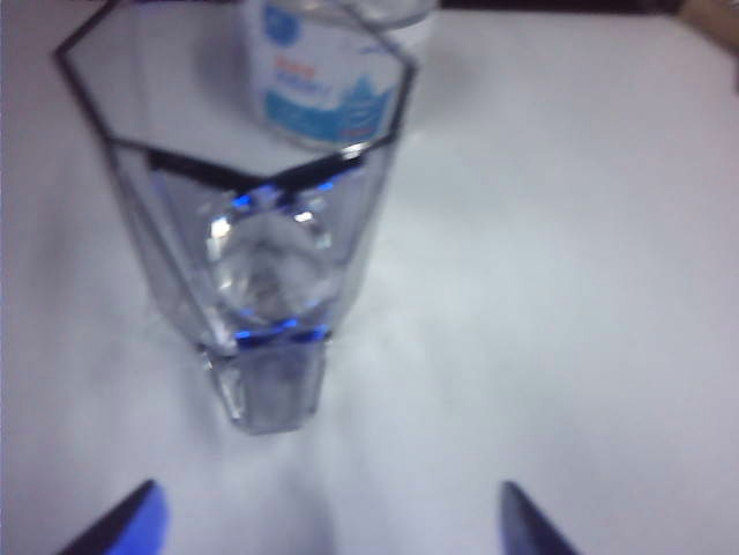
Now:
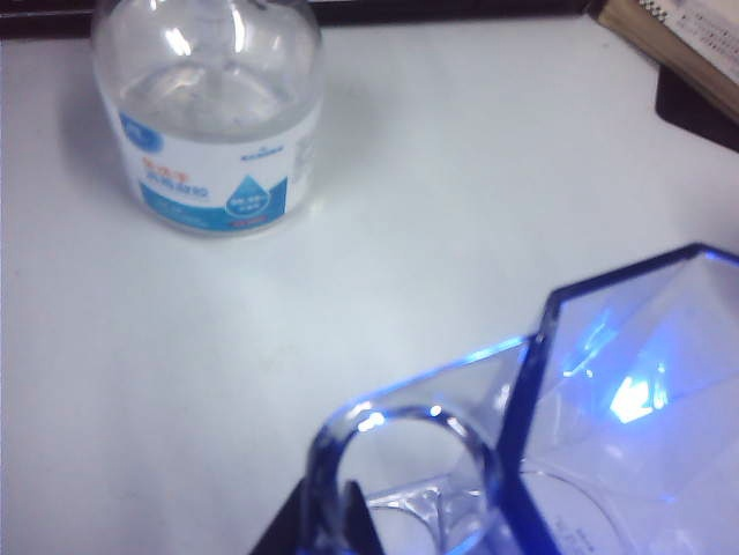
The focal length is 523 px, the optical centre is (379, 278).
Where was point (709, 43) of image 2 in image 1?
out of view
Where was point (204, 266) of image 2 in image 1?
hidden
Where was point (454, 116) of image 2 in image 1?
[542, 78]
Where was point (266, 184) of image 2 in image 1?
[376, 88]
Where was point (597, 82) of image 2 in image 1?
[678, 64]
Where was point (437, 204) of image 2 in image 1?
[527, 142]
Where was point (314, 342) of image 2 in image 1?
[413, 237]
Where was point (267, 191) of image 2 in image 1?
[375, 97]
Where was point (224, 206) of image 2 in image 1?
[339, 109]
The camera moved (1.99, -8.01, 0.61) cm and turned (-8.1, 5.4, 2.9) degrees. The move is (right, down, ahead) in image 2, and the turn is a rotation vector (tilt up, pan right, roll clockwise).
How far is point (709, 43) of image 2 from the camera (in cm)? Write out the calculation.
Match in image 1: out of view, so can't triangulate
Depth: about 34.7 cm
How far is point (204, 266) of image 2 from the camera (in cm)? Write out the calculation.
Match in image 1: hidden, so can't triangulate
Depth: about 23.4 cm
